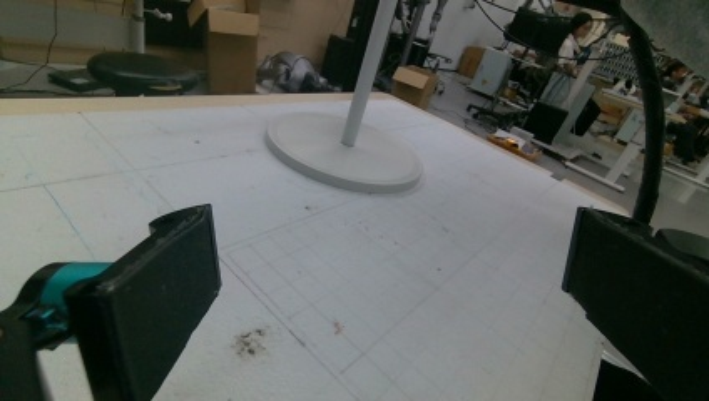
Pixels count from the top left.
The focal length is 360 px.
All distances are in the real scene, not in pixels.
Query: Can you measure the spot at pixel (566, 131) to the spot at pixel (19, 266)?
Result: approximately 3979 mm
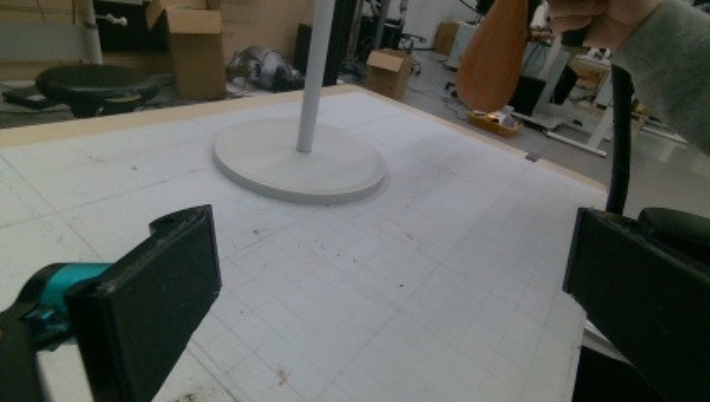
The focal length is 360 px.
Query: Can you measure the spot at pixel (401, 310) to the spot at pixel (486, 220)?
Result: approximately 196 mm
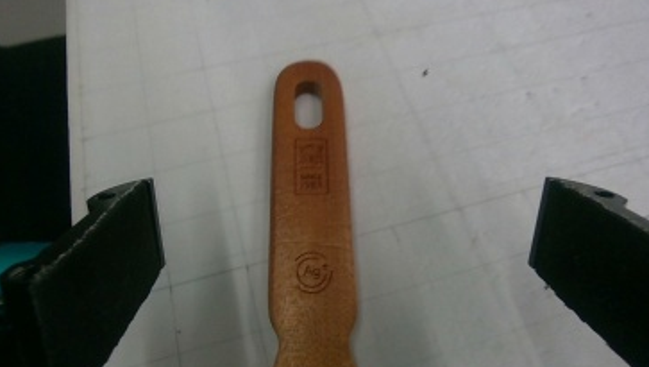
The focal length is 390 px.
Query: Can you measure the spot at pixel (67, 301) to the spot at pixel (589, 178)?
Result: approximately 155 mm
